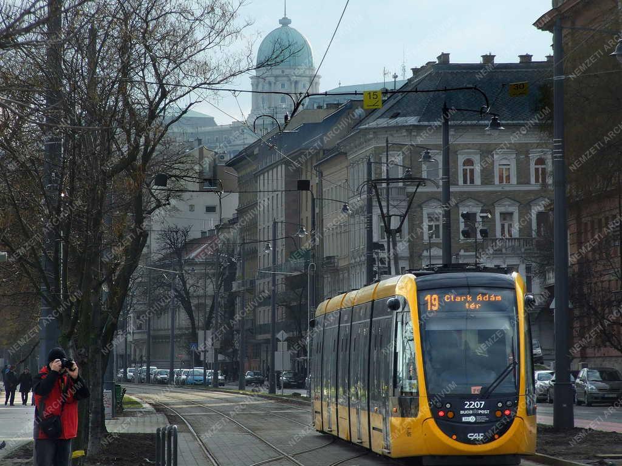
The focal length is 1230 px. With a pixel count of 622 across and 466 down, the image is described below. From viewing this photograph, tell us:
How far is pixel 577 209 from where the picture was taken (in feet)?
171

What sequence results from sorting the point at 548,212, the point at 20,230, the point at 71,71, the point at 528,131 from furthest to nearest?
the point at 528,131
the point at 548,212
the point at 20,230
the point at 71,71

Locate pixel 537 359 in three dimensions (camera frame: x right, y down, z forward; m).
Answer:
(11.68, 6.54, 63.47)

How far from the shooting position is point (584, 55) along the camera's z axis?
3725cm

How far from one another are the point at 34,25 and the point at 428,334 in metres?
11.1

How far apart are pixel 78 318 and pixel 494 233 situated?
64.4m

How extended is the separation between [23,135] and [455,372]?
6.92 metres

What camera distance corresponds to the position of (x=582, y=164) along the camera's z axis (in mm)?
37750

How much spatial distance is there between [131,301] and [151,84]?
61.6 metres

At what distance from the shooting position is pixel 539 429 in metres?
24.3

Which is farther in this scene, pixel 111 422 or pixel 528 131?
pixel 528 131

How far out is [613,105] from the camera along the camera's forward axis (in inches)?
1398

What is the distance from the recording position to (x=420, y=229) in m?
79.1

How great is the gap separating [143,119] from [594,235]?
35779 millimetres

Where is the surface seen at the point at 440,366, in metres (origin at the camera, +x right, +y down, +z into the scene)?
(1.88, 1.93, 17.80)

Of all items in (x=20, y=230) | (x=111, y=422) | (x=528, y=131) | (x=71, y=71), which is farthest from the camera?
(x=528, y=131)

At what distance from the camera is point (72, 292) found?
72.4ft

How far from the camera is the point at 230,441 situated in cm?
2675

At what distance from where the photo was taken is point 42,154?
18.3m

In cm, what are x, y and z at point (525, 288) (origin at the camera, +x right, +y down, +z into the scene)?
(324, 84, 1862)

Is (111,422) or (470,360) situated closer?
(470,360)

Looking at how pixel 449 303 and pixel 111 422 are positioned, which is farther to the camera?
pixel 111 422

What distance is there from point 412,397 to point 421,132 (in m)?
61.2
